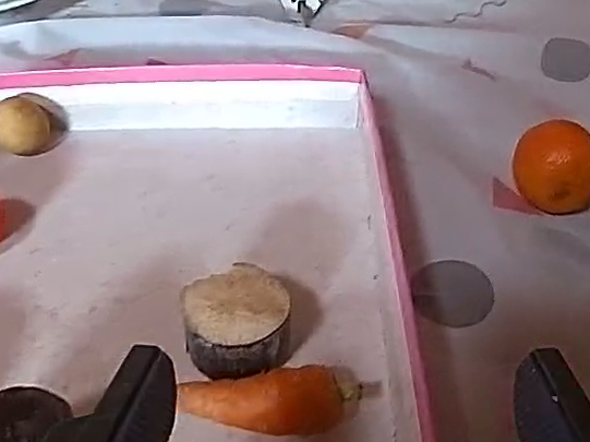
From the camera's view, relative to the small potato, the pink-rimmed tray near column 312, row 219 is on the right.
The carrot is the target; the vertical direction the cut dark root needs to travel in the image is down.
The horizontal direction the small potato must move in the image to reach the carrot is right.
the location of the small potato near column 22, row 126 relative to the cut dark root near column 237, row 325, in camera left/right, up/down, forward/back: 10.7 centimeters to the left, 6.5 centimeters up and 7.7 centimeters forward
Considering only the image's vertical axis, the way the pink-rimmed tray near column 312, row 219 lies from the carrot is up.
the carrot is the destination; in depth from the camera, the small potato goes closer
